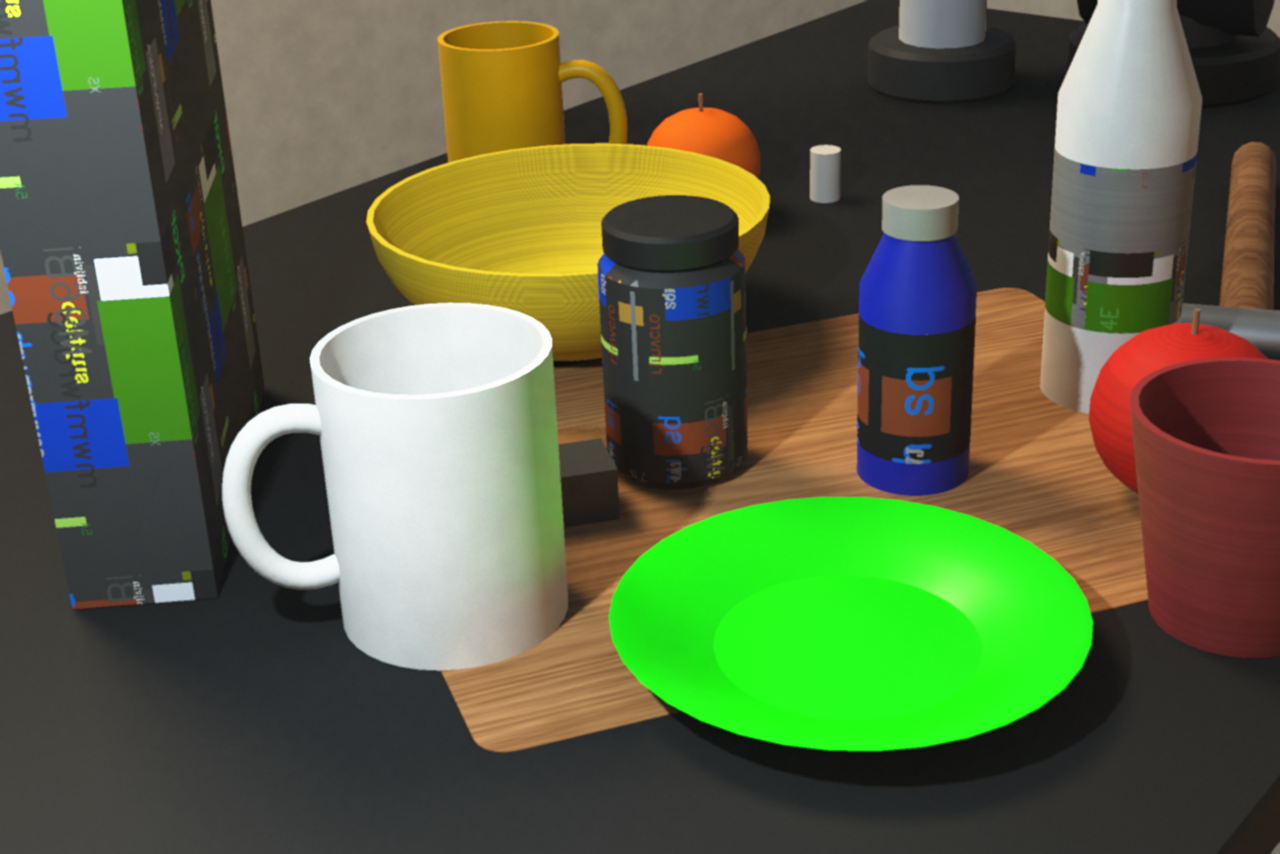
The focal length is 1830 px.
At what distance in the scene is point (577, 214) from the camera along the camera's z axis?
1001 millimetres

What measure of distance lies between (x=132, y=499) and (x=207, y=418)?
4.7 cm

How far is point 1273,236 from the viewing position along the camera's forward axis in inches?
38.14

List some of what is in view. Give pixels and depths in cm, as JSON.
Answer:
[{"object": "cap", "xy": [825, 173], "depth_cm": 109.0}, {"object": "jar", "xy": [673, 340], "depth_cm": 73.8}]

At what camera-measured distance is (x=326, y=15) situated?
137.16 inches

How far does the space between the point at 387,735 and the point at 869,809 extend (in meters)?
0.165

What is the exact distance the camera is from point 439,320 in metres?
0.685

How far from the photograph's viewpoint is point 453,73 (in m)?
1.017

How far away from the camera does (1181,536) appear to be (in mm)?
630

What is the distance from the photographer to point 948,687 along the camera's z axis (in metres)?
0.627

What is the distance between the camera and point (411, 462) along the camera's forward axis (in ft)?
2.033

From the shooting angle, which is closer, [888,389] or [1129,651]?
[1129,651]

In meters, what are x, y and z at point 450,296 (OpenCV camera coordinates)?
(-0.087, -0.060, 0.845)

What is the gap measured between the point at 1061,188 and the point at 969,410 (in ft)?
0.376

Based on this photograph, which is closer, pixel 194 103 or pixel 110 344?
pixel 110 344

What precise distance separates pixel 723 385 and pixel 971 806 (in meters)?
0.236

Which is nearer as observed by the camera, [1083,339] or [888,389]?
[888,389]

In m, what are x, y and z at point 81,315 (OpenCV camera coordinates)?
(-0.199, -0.040, 0.652)
